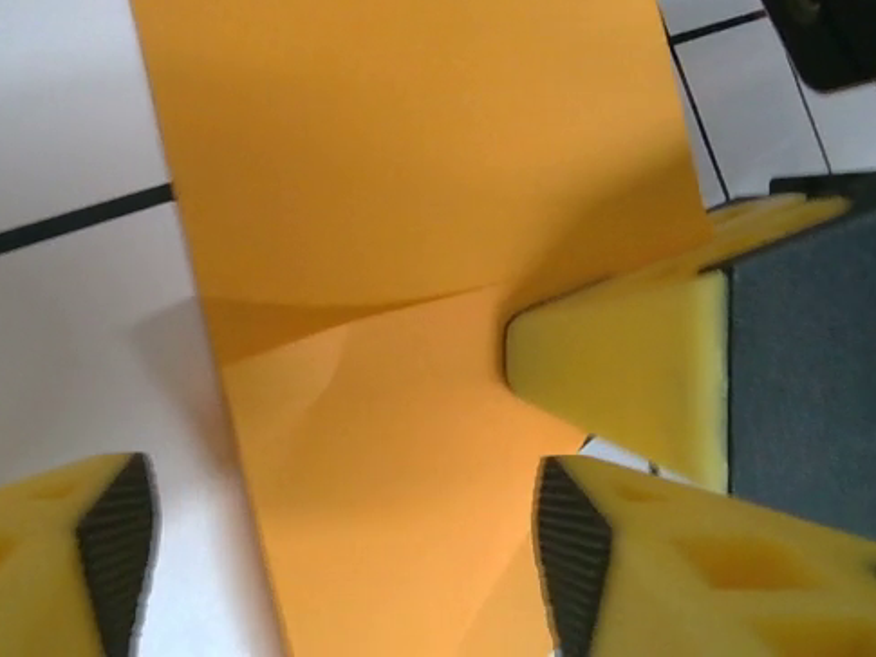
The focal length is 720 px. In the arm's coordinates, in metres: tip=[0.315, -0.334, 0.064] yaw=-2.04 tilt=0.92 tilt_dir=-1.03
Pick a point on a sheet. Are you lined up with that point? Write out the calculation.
Sheet: at (410, 116)
Where the gripper would land if it went straight down: (182, 471)
Error right in the picture ~ 0.027 m
Error up in the picture ~ 0.068 m
Picture right, in the arm's axes = (cos(yaw), sin(yaw)) = (cos(-2.04), sin(-2.04)) = (-0.452, -0.892)
Picture up, in the arm's axes = (-sin(yaw), cos(yaw)) = (0.892, -0.452)
Move = error right * picture right + error up * picture up = 0.027 * (-0.452, -0.892) + 0.068 * (0.892, -0.452) = (0.048, -0.055) m
Goal = tip + move = (0.315, -0.334) + (0.048, -0.055) = (0.363, -0.389) m
Length of the move = sqrt(0.048**2 + (-0.055)**2) = 0.073 m
Lined up (within 0.02 m)? 0.073 >= 0.02, so no
